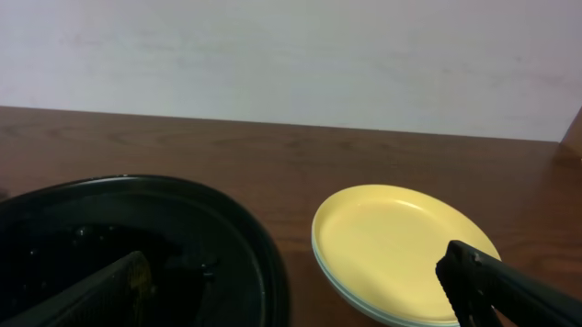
pixel (x=296, y=304) depth from viewpoint	269 millimetres
farther-by pixel (x=165, y=263) vs pixel (x=286, y=309)	40 millimetres
camera depth of pixel (x=237, y=265)	296 millimetres
measured depth of pixel (x=367, y=51)	551 millimetres
pixel (x=538, y=175) depth estimate	499 millimetres
